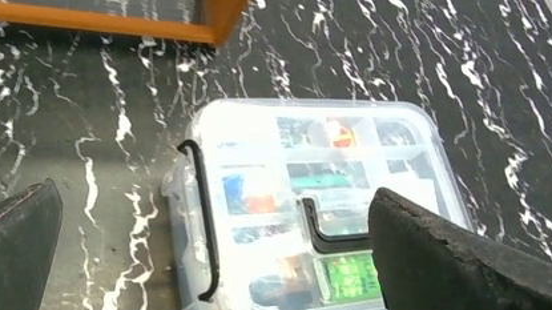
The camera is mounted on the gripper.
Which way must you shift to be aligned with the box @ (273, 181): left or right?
Right
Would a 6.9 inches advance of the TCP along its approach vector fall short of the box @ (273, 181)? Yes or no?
No
